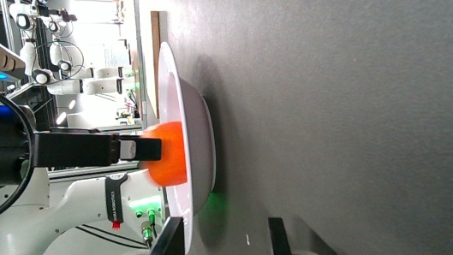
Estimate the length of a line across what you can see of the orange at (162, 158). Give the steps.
Physical size ≈ 6.9 cm
Opposite edges: (160, 123), (165, 186)
Size in pixels = √((165 − 160)² + (186 − 123)²) = 63 px
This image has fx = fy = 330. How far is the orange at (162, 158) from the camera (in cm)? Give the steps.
Depth = focal length × physical size / size in pixels = 330 × 6.9 / 63 = 36.1 cm
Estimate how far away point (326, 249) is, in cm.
14.0
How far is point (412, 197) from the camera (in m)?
0.09
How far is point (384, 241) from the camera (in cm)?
10.6
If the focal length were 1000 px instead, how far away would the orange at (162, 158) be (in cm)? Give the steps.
Depth = focal length × physical size / size in pixels = 1000 × 6.9 / 63 = 109.5 cm
